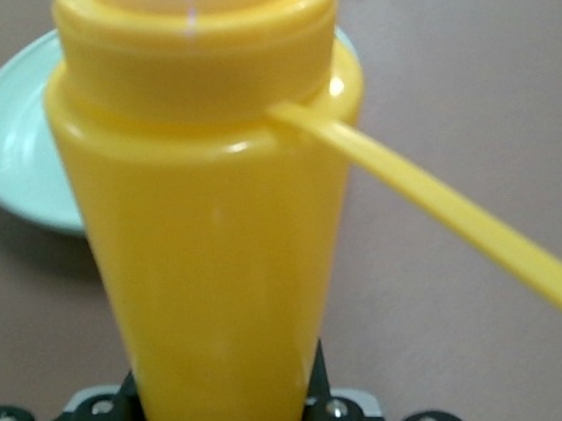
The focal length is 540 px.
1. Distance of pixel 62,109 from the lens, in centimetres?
Approximately 8.3 cm.
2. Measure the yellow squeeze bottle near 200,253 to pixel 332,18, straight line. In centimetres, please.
Estimated: 6.2 cm.
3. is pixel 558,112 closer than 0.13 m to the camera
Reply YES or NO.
NO
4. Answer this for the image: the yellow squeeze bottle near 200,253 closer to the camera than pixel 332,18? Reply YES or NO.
YES
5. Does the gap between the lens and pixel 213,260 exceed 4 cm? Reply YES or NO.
YES
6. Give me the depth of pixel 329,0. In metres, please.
It's about 0.117 m away.
